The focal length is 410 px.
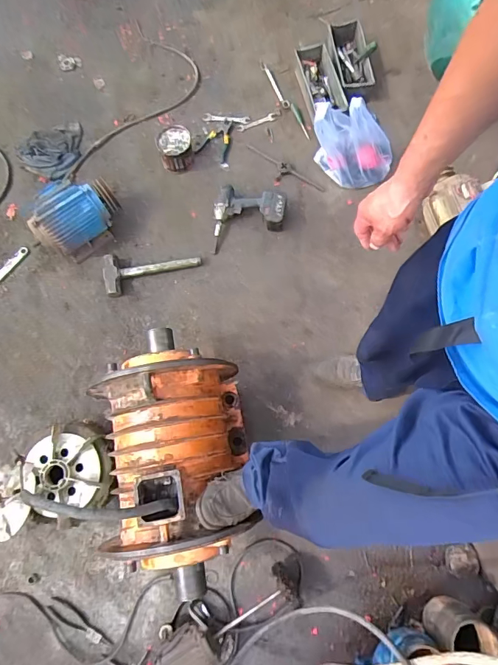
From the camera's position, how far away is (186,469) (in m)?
0.94

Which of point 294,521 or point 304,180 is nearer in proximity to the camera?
point 294,521

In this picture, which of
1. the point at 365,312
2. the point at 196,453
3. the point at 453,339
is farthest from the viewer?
the point at 365,312

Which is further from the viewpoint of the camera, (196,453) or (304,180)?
(304,180)

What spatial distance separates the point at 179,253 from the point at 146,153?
495 millimetres

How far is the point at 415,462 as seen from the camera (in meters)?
0.51

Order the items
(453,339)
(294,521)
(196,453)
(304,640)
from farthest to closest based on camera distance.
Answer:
(304,640)
(196,453)
(294,521)
(453,339)

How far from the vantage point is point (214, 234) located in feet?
4.90

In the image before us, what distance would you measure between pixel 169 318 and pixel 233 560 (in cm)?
77.7

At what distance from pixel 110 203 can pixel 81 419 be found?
0.77 metres

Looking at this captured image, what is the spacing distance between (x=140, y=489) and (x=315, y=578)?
0.62 meters

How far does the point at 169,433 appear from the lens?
3.128ft

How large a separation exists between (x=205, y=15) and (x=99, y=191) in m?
1.20

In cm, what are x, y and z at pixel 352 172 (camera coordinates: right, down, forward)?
(39.0, -60.1, 155.9)

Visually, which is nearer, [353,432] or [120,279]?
[353,432]

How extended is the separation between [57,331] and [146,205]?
0.56 m

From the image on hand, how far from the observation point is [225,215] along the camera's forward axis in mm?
1490

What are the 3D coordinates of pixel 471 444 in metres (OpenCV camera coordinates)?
(0.261, 0.131, 0.486)

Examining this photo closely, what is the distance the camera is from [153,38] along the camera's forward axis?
2.01 m

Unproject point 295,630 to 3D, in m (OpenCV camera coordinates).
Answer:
(0.127, 0.810, 1.123)

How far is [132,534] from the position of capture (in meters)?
0.93

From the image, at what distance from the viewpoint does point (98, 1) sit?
2.23 metres

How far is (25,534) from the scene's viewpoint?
124.6 cm
